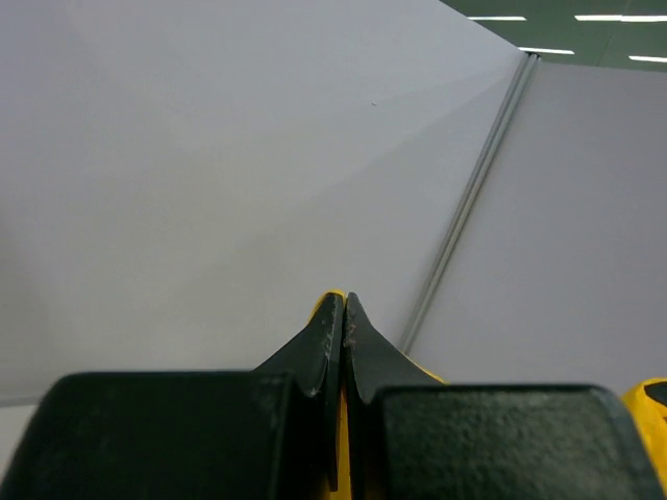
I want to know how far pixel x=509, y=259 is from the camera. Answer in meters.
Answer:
0.993 meters
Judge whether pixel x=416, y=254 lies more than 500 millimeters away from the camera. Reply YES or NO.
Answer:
YES
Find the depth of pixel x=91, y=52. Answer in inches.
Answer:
23.2 inches
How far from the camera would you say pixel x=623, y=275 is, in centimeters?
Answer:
77.7 centimeters
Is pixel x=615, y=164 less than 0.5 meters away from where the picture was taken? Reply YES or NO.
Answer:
NO
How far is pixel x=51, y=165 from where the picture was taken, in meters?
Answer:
0.636 meters
